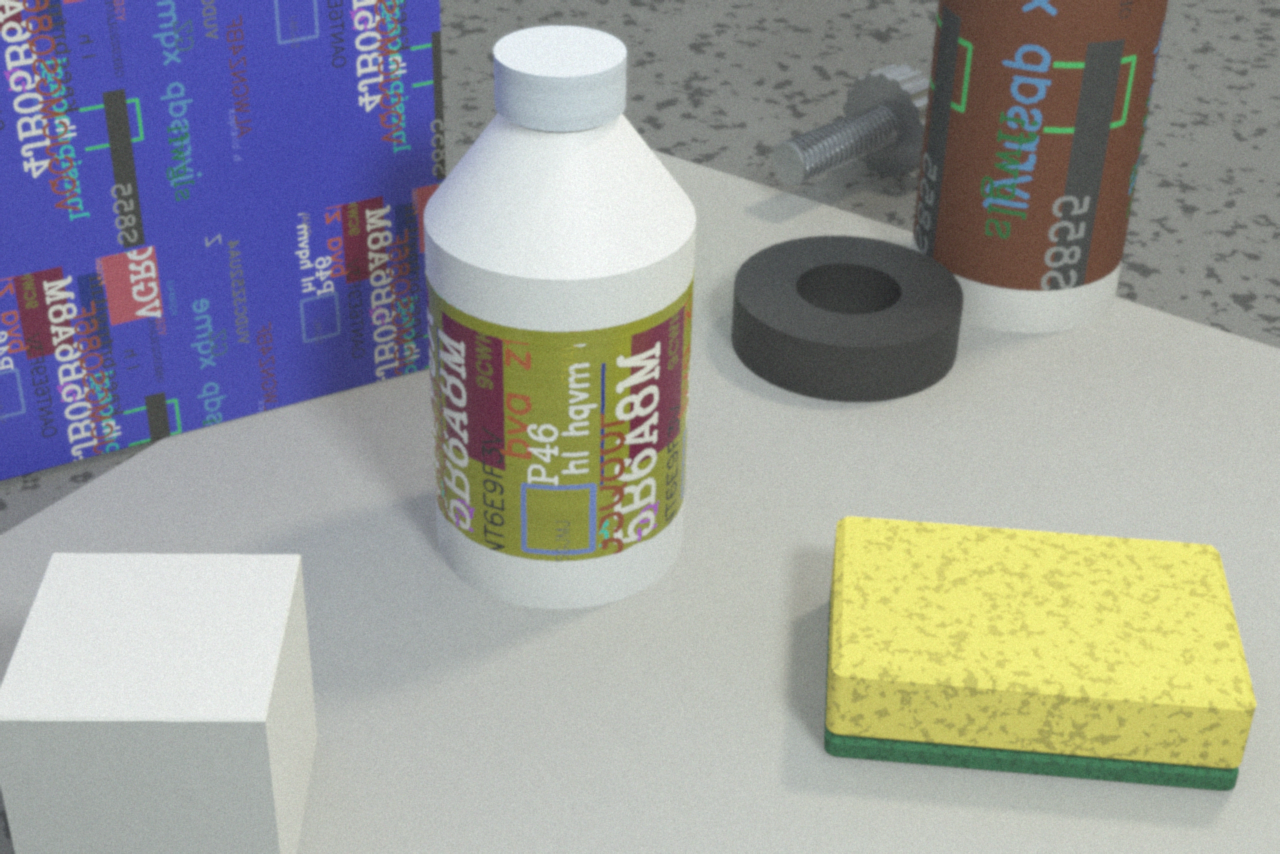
**Question:** What's the z-distance of the sponge @ [1035, 654] from the camera?
**Answer:** 43.1 cm.

**Question:** What's the z-distance of the bolt @ [864, 130] from the camera?
**Answer:** 67.2 cm.

**Question:** What's the z-distance of pixel [144, 374] from the camera?
**Answer:** 53.0 cm.

**Question:** What's the z-distance of the bottle @ [559, 336] from the camera?
**Answer:** 44.0 cm.

**Question:** What's the z-distance of pixel [882, 231] from the camera?
**Answer:** 66.0 cm.

**Question:** What's the z-distance of pixel [303, 425] from the camera?
**Answer:** 55.1 cm.

**Question:** camera to pixel [1070, 759] distance pls
**Answer:** 43.4 cm.

**Question:** I'd like the distance from the camera to pixel [285, 125].
**Answer:** 51.4 cm.

